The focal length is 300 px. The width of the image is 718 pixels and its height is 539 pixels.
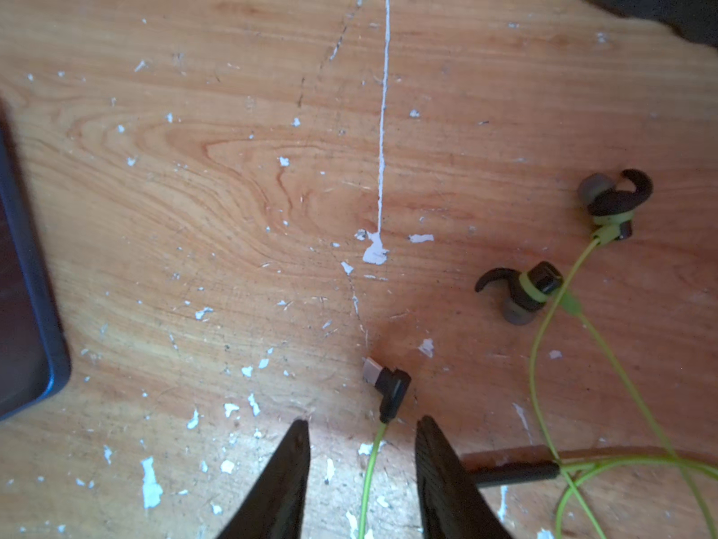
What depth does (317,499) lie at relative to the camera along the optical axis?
12.8cm

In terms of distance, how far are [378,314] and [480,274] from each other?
0.150 feet

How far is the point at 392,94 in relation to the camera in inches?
5.41

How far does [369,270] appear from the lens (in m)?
0.133

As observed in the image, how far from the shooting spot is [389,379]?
0.392 feet

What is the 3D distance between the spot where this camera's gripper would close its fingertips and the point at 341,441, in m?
0.039

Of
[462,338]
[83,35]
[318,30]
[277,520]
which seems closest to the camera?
[277,520]

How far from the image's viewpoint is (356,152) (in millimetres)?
138

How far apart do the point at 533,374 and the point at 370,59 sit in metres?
0.145

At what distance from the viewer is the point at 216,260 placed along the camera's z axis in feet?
0.470

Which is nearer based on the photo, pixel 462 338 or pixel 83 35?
pixel 462 338

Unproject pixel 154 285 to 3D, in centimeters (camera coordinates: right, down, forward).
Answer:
(-9.8, 0.7, 14.7)

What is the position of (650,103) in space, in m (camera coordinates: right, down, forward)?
(0.121, -0.064, 0.121)

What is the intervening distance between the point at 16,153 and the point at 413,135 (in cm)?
21.2

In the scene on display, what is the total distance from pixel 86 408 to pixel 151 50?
171 mm

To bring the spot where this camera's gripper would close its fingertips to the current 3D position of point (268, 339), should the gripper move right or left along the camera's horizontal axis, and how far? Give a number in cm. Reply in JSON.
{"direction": "left", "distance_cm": 4.3}

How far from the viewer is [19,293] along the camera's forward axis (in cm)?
15.3

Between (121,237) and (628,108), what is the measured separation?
23.7 centimetres

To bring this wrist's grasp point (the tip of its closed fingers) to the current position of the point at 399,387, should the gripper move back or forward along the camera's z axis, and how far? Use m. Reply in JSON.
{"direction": "forward", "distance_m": 0.021}

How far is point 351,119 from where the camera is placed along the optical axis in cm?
13.9

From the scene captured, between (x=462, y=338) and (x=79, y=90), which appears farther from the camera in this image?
(x=79, y=90)

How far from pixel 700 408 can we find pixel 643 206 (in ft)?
0.242

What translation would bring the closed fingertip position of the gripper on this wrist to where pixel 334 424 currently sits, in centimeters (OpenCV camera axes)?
(-1.3, 1.2, 3.4)

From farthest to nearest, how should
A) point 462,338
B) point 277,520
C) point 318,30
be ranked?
point 318,30 > point 462,338 > point 277,520

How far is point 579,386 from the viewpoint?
117mm

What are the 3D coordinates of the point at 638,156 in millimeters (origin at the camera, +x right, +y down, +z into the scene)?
(115, -43, 120)

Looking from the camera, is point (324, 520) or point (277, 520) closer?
point (277, 520)
